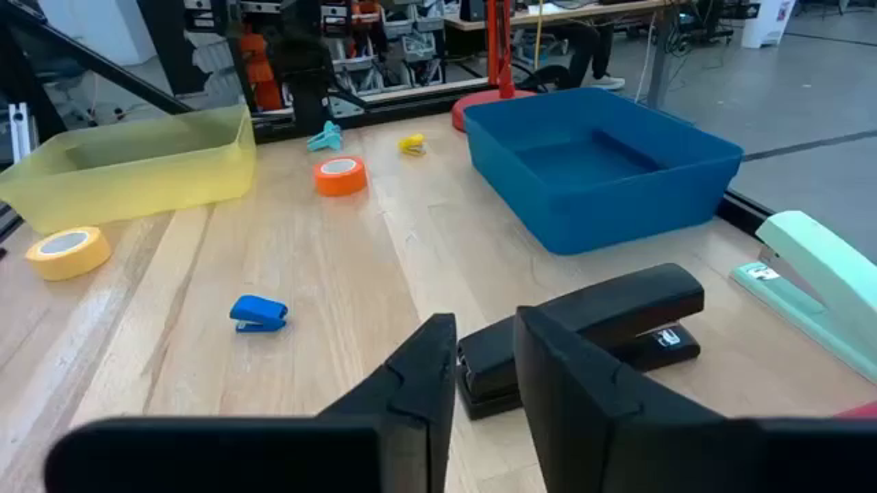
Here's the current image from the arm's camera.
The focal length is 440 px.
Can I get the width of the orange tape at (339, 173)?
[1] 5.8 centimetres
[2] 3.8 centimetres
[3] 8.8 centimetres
[1] 5.8 centimetres
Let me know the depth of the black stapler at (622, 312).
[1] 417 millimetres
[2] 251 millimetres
[2] 251 millimetres
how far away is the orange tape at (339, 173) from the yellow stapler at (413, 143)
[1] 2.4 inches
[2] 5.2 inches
[2] 5.2 inches
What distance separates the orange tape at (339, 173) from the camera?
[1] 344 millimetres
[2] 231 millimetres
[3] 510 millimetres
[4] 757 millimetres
[3] 510 millimetres
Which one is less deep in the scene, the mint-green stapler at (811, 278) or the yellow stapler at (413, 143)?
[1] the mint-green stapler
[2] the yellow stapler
[1] the mint-green stapler
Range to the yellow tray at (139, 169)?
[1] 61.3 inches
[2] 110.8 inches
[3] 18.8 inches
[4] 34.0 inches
[3] 18.8 inches
